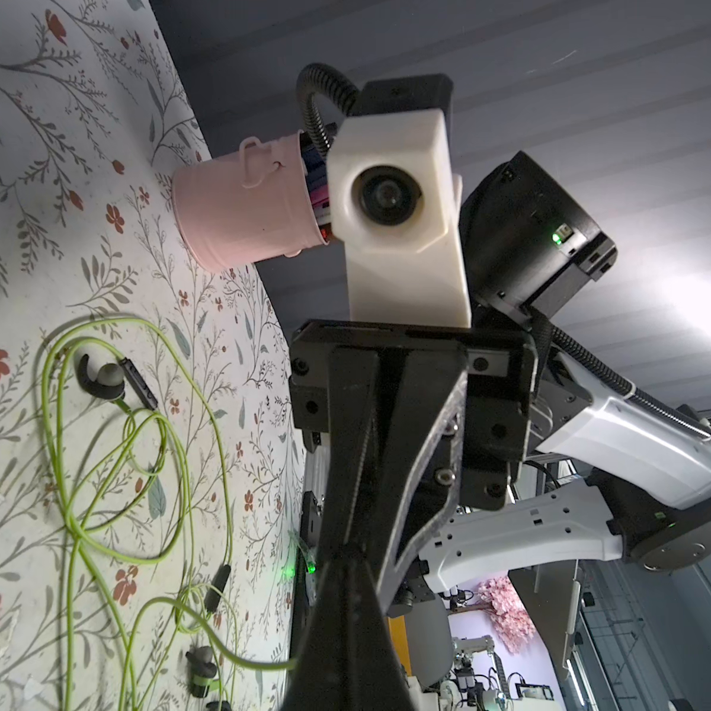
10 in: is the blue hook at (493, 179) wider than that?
no blue hook in view
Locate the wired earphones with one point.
(103, 383)
